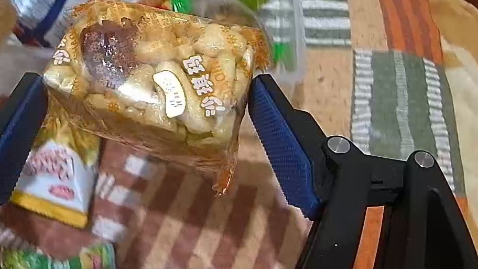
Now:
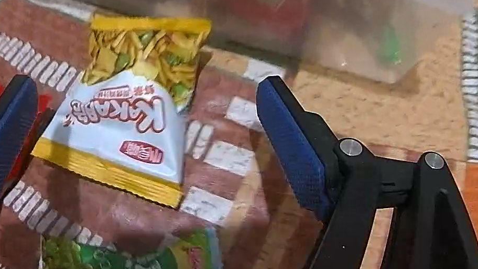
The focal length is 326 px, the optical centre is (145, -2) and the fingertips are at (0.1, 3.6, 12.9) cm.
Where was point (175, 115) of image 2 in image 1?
[83, 168]
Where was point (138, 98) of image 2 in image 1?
[57, 157]
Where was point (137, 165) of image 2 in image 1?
[59, 201]
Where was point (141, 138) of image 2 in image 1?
[61, 183]
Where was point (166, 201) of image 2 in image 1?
[77, 224]
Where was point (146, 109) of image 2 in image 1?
[63, 164]
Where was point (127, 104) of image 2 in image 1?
[51, 161]
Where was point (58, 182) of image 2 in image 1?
[15, 216]
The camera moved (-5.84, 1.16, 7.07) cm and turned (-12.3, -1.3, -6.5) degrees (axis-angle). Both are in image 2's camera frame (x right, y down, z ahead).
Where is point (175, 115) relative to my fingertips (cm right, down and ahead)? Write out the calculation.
In image 1: (83, 168)
Lens distortion: too large to triangulate
Depth ≈ 13.5 cm
Right of the camera ≈ 1.3 cm
Down from the camera ≈ 5.1 cm
From the fingertips = (right, down, depth) - fingertips = (1.3, 5.1, 13.5) - (0.1, 3.6, 12.9) = (1.2, 1.5, 0.6) cm
If I closed now, would that point be between the fingertips? maybe
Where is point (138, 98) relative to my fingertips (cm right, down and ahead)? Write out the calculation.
In image 1: (57, 157)
Lens distortion: too large to triangulate
Depth ≈ 13.5 cm
Right of the camera ≈ -0.3 cm
Down from the camera ≈ 4.3 cm
From the fingertips = (right, down, depth) - fingertips = (-0.3, 4.3, 13.5) - (0.1, 3.6, 12.9) = (-0.4, 0.7, 0.6) cm
If I closed now, would that point be between the fingertips? yes
